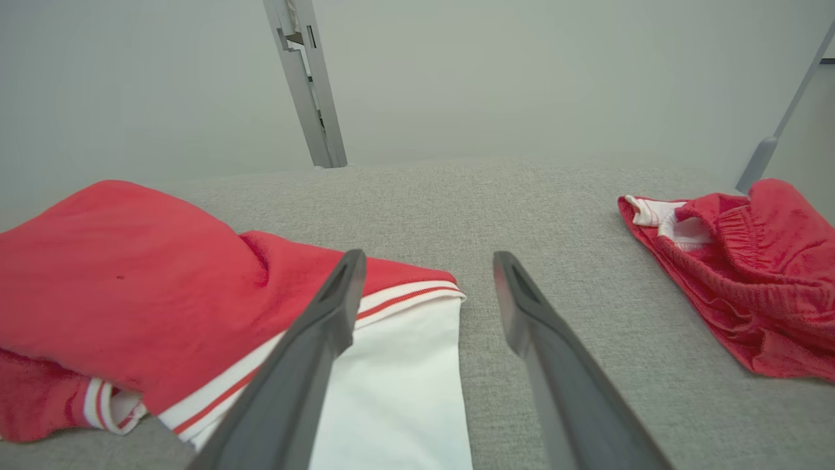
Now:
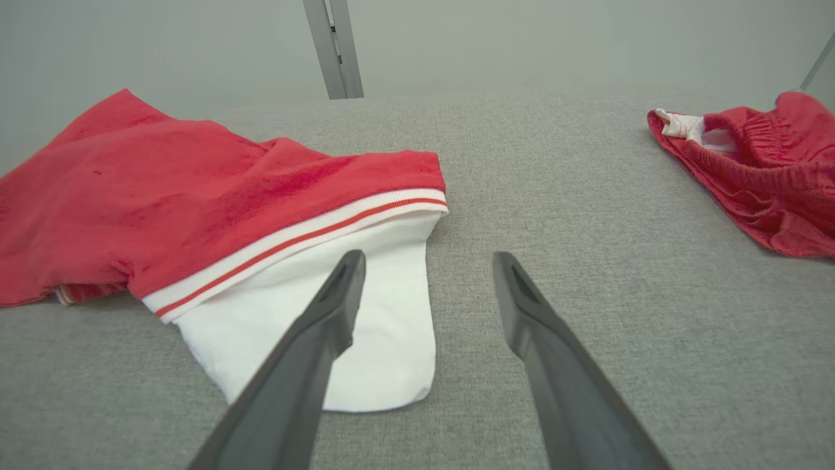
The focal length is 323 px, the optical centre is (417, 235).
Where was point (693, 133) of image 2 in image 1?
[665, 227]
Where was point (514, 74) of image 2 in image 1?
[492, 132]
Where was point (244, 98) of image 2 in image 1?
[226, 158]
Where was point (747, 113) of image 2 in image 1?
[720, 202]
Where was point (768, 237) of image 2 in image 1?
[750, 356]
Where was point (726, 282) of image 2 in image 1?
[705, 417]
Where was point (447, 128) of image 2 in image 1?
[414, 214]
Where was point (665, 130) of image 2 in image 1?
[636, 220]
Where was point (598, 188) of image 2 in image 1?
[567, 292]
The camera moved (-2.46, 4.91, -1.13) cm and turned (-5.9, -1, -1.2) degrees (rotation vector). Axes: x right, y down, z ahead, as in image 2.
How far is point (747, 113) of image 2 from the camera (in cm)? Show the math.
Same point in image 1: (720, 202)
Lens distortion: too large to triangulate
Estimated depth ≈ 23.6 cm
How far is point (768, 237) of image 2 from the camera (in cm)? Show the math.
Same point in image 1: (750, 356)
Lens distortion: too large to triangulate
Estimated depth ≈ 17.6 cm
